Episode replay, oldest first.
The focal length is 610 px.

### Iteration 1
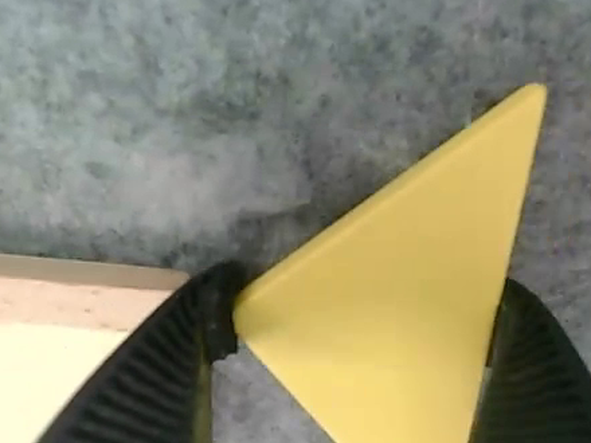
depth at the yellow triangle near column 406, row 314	0.113 m
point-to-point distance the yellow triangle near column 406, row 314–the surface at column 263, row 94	0.048 m

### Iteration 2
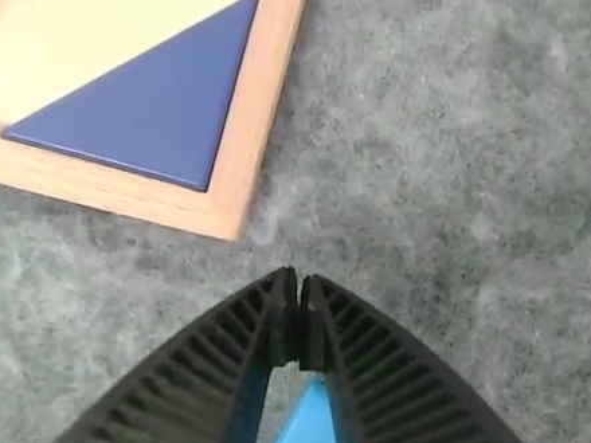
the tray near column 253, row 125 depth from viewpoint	0.142 m
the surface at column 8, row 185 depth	0.141 m

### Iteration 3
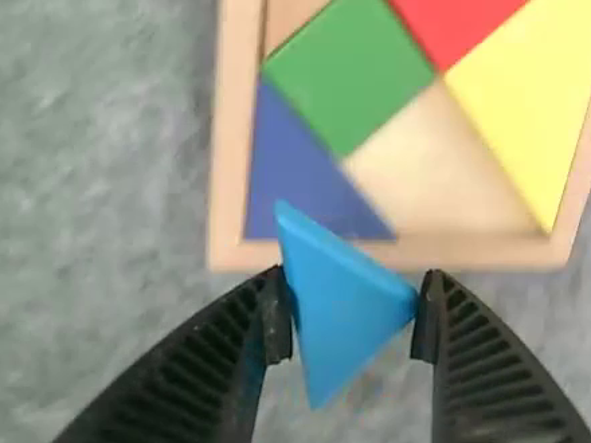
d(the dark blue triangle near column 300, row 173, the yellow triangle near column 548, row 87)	0.084 m

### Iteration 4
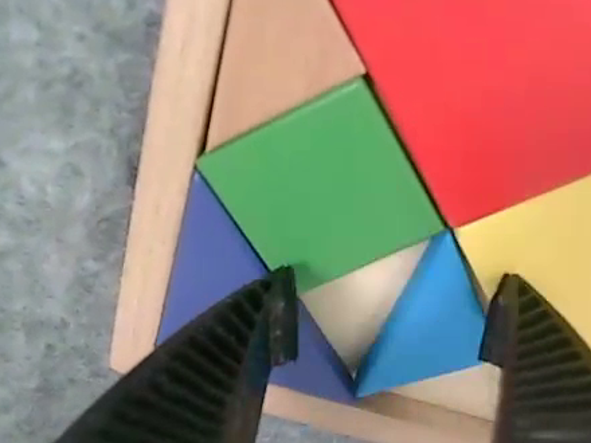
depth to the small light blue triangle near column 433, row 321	0.138 m
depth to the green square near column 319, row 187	0.124 m

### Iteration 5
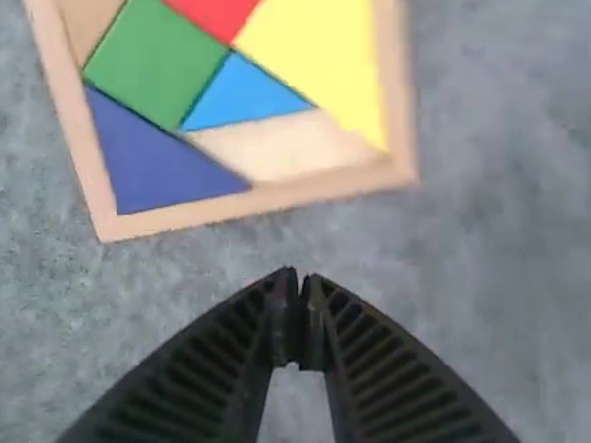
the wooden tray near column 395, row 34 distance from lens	0.226 m
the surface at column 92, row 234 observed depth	0.241 m
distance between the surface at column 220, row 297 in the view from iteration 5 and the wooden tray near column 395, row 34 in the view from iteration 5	0.129 m
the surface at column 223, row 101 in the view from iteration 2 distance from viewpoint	0.142 m
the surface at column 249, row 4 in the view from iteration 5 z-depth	0.215 m
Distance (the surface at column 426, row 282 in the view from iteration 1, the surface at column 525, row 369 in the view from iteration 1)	0.022 m
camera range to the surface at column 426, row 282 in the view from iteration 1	0.110 m
